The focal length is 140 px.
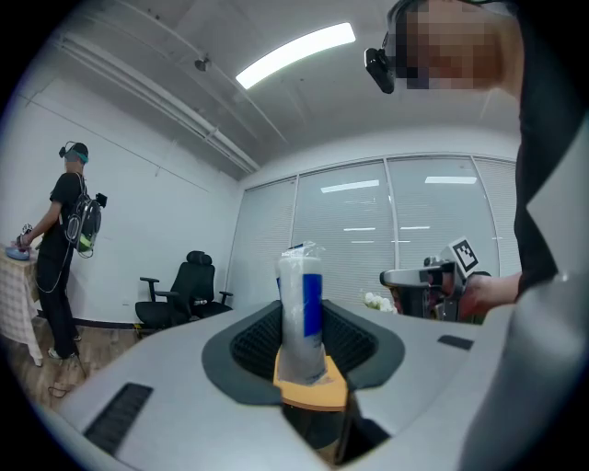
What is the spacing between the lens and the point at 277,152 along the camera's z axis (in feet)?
7.122

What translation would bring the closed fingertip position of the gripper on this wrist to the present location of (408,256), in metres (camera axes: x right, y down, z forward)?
(0.957, 0.131, 0.891)

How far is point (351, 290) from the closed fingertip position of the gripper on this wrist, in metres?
1.261

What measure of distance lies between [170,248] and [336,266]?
6.771 feet

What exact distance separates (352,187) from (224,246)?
2106mm

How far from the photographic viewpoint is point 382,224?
1.175m

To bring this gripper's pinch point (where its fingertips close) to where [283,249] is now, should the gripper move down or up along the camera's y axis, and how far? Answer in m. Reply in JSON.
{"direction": "down", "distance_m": 0.125}

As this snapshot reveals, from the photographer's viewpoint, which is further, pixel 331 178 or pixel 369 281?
pixel 331 178

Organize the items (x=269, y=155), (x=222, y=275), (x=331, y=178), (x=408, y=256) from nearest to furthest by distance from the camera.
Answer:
(x=408, y=256) < (x=331, y=178) < (x=222, y=275) < (x=269, y=155)

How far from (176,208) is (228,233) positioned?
0.900m

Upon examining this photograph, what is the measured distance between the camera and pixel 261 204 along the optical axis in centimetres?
201.6

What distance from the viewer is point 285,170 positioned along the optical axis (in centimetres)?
194.6

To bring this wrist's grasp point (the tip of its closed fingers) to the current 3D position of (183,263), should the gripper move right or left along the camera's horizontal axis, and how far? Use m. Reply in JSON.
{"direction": "left", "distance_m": 1.485}

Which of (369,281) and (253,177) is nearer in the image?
(369,281)

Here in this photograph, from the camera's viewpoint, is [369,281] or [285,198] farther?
[285,198]

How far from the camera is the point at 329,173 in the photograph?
1.601 meters

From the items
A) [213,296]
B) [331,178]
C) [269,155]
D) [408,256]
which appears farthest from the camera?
[269,155]

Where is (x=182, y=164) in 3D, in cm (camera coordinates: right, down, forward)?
(-167.7, -104.8, 158.6)

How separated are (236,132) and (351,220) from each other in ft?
8.586

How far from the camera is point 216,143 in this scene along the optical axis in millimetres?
1638

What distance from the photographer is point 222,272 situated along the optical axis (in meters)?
2.049

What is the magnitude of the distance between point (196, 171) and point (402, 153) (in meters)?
2.811

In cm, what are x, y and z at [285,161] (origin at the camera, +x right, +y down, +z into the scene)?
(-15.9, -113.9, 200.1)

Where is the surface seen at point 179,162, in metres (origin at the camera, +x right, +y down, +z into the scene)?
(-1.702, -1.065, 1.546)

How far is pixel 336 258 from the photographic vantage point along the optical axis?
1.317 m

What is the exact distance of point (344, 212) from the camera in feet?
4.556

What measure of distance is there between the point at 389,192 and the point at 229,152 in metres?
2.235
